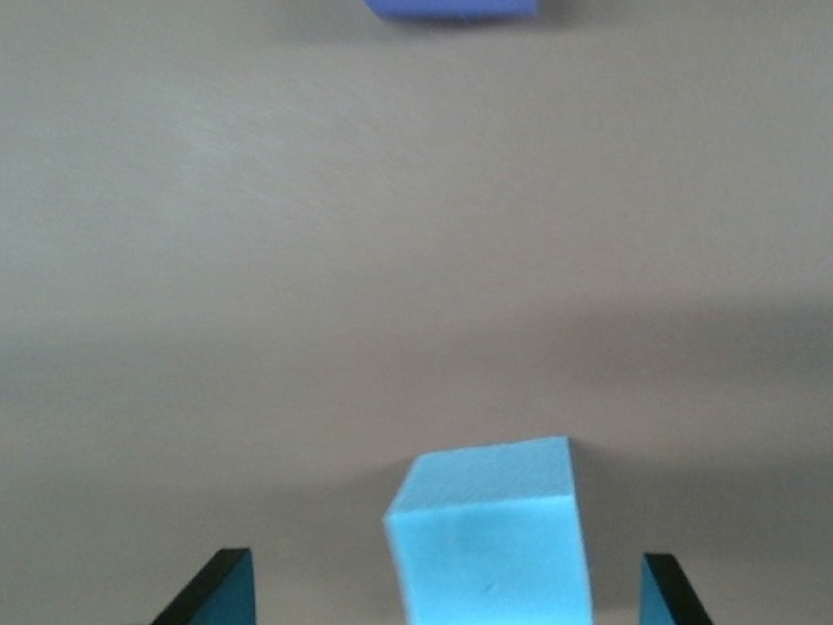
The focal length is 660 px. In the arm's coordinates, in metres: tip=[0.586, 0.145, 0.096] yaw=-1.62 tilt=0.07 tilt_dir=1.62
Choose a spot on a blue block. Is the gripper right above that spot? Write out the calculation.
Blue block: pixel (483, 520)
Going straight down, the gripper lands at: (467, 515)
Error right in the picture ≈ 0.005 m
Error up in the picture ≈ -0.002 m
Picture right, in the arm's axes = (cos(yaw), sin(yaw)) = (cos(-1.62), sin(-1.62)) = (-0.049, -0.999)
Picture up, in the arm's axes = (-sin(yaw), cos(yaw)) = (0.999, -0.049)
Move = error right · picture right + error up · picture up = 0.005 · (-0.049, -0.999) + (-0.002) · (0.999, -0.049) = (-0.002, -0.005) m
Target = tip + move = (0.586, 0.145) + (-0.002, -0.005) = (0.584, 0.140) m
Distance to move = √((-0.002)² + (-0.005)²) = 0.005 m
Lined up (within 0.02 m)? 0.005 < 0.02, so yes
